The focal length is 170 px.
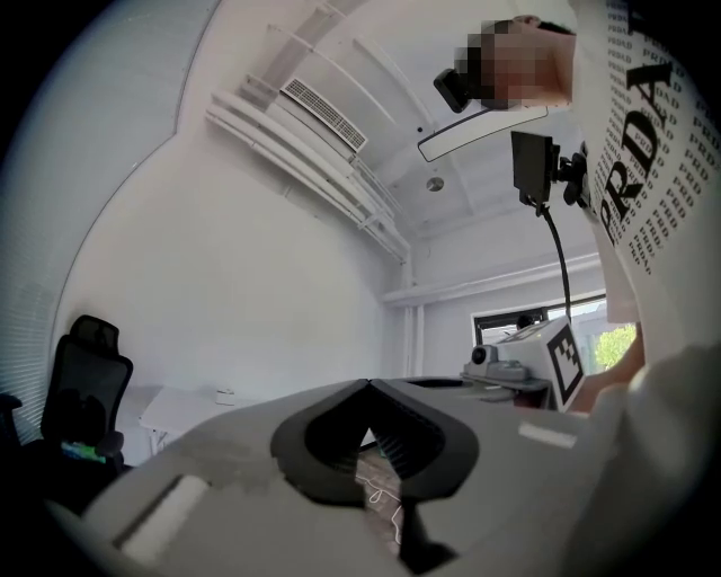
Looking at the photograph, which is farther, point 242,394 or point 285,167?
point 285,167

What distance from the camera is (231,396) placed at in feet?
3.457

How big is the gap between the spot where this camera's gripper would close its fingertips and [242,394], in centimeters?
166.1

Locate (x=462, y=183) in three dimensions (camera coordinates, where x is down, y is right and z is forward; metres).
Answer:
(-1.559, 1.442, 2.017)

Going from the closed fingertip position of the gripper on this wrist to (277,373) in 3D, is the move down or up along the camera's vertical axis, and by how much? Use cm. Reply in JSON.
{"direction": "down", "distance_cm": 72.1}

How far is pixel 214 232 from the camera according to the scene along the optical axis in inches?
46.38

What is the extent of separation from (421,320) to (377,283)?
91.1 cm

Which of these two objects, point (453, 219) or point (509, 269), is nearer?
point (509, 269)

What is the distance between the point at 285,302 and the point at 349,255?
1.171m

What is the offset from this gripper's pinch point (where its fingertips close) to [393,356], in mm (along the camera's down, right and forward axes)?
(1012, 487, 2490)

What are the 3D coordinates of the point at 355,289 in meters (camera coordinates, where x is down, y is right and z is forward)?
(-0.019, -0.104, 2.357)

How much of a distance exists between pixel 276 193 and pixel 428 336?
2759mm

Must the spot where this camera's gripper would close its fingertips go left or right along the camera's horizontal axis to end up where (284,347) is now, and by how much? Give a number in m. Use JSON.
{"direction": "left", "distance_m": 0.759}

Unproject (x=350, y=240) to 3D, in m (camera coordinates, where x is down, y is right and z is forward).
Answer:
(-0.748, -0.179, 2.482)

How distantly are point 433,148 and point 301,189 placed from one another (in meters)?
1.617

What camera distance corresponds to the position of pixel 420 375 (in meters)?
2.154

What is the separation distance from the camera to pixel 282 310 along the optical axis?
1558 millimetres

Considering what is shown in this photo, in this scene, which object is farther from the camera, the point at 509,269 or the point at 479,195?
the point at 479,195

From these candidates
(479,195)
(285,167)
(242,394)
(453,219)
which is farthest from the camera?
(453,219)

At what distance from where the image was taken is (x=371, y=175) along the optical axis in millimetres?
1966

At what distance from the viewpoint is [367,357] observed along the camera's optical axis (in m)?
2.290

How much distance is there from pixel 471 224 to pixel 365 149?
1.990 metres

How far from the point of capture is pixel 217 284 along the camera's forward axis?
45.85 inches

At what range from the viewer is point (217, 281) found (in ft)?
3.833

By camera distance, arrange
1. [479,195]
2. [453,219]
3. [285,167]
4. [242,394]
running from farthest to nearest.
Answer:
1. [453,219]
2. [479,195]
3. [285,167]
4. [242,394]

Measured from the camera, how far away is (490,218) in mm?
2249

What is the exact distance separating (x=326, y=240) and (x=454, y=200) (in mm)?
2090
